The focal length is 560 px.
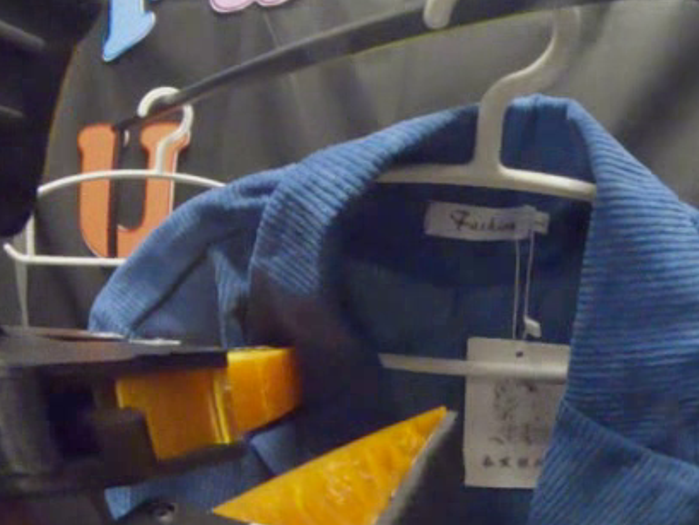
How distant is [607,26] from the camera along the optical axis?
0.715m

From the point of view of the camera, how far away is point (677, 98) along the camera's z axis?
0.685 meters

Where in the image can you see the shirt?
[614,377]

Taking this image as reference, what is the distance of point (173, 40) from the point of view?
874 millimetres

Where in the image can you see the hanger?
[494, 101]

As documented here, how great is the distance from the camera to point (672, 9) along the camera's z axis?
2.178 ft

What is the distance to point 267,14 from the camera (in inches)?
34.50

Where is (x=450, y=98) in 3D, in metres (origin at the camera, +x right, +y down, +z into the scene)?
(0.153, -0.300, 0.838)

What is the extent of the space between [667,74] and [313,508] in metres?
0.843

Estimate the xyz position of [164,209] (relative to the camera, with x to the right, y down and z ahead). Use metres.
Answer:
(-0.334, -0.089, 0.919)

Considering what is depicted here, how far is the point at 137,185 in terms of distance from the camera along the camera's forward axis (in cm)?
91.4

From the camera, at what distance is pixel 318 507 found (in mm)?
107

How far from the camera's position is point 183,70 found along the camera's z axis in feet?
2.918

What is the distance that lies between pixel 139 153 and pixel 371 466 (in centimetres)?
91.5
